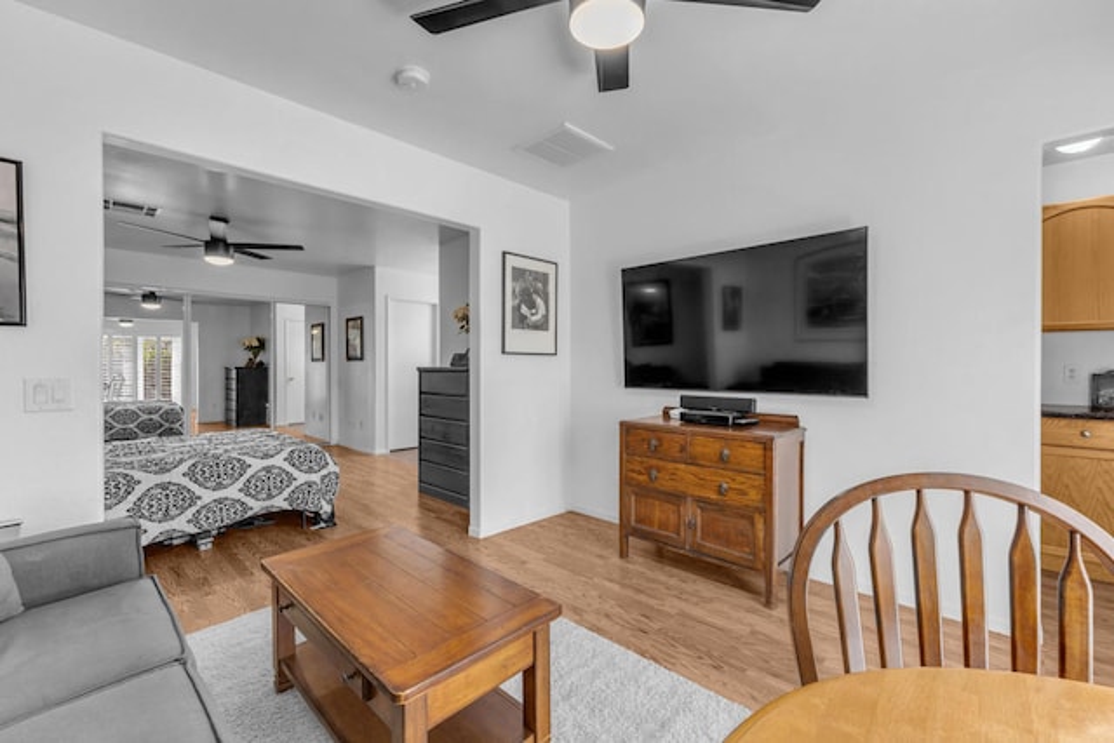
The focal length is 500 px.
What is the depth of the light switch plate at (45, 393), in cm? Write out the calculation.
Opposite edges: (23, 395), (72, 395)
True span ~ 18.1 cm
Apparent span = 72 - 23 = 49 px
Depth = focal length * true span / apparent span = 500 * 18.1 / 49 = 184.7 cm
